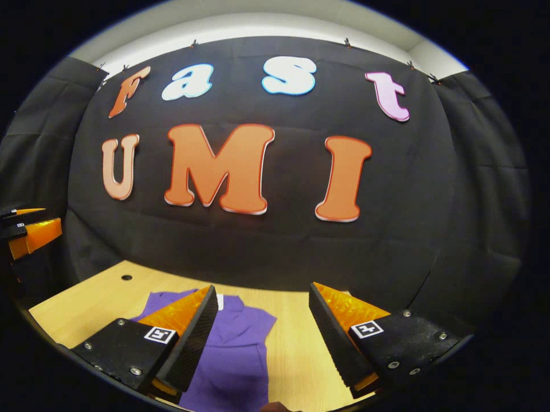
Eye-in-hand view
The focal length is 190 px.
For this image, determine the depth of the surface at (393, 195). I need it in centimeters. Digits only.
63.3

Quick one: depth of the surface at (307, 253), in centimeters? Digits only.
67.7

What's the depth to the surface at (244, 202), in centimeters? Digits only.
63.4

